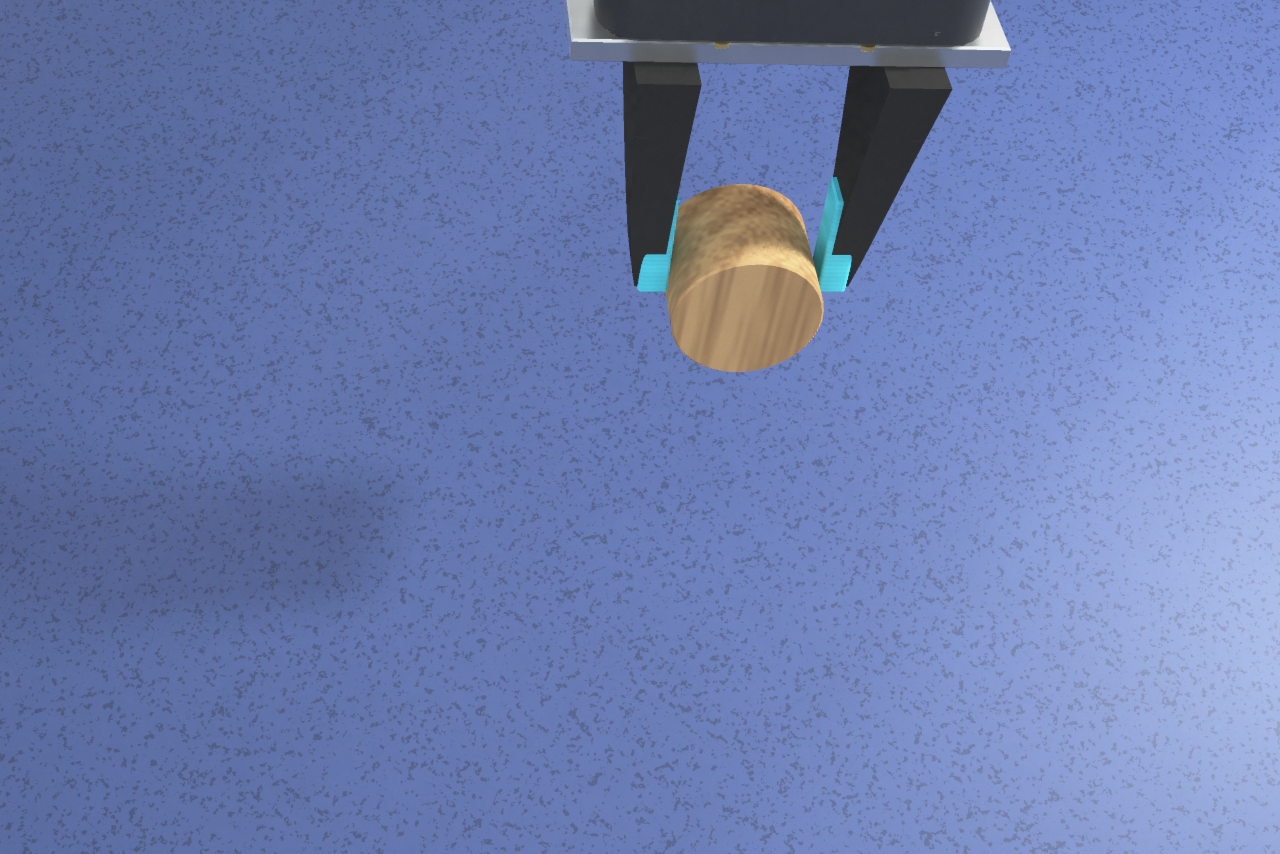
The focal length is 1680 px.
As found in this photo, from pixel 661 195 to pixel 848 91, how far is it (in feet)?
0.180

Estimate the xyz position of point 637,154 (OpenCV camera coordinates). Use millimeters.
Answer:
(-1, -65, 400)

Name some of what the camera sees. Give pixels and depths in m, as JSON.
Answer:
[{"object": "cylinder", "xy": [742, 279], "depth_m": 0.430}]

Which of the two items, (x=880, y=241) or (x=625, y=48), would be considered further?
(x=880, y=241)

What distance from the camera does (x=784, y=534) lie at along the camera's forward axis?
20.99 inches

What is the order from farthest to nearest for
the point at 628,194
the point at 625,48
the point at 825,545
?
1. the point at 825,545
2. the point at 628,194
3. the point at 625,48

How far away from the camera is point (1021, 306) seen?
1.896 feet

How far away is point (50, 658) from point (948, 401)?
0.295m

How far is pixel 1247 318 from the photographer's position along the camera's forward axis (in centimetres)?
57.7

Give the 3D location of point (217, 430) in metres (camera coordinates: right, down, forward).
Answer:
(-0.137, 0.001, 0.547)

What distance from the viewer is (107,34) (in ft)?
2.066

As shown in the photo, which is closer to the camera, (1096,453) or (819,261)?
(819,261)

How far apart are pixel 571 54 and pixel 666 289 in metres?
0.084

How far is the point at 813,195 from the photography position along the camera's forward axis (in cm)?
60.0

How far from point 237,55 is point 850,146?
296mm

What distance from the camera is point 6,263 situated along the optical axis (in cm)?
57.8

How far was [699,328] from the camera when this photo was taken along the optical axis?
17.40 inches

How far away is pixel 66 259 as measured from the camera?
579mm
